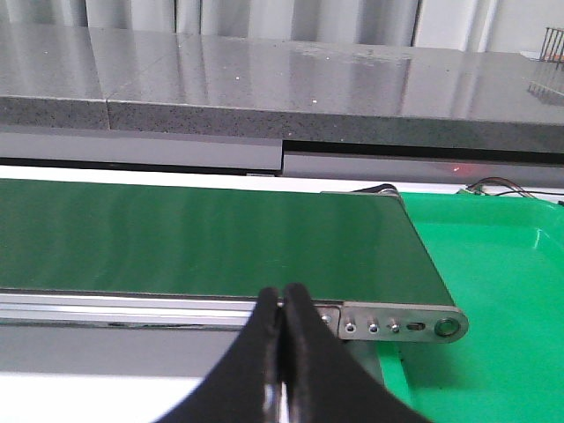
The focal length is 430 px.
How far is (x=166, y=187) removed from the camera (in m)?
0.399

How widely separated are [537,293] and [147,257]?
35.0 centimetres

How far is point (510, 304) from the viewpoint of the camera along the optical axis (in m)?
0.392

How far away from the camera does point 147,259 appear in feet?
1.002

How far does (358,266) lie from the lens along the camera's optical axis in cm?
31.2

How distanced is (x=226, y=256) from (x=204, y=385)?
244 millimetres

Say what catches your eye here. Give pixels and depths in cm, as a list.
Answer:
- green conveyor belt (204, 239): 33.2 cm
- green tray (493, 265): 44.4 cm

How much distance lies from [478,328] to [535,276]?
118mm

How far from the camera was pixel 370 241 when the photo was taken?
341 mm

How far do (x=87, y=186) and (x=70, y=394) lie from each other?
17.7cm

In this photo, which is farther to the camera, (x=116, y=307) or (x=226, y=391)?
(x=116, y=307)

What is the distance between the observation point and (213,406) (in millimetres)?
64

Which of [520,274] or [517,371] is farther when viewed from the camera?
[520,274]

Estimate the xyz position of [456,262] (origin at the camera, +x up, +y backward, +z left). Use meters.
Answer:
(-0.062, -0.445, -0.180)

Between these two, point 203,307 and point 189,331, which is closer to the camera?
point 203,307

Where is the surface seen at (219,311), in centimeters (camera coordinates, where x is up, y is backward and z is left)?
(-7.0, -27.7, 3.8)

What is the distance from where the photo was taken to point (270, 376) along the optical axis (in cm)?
7.3

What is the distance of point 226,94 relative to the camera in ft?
1.949
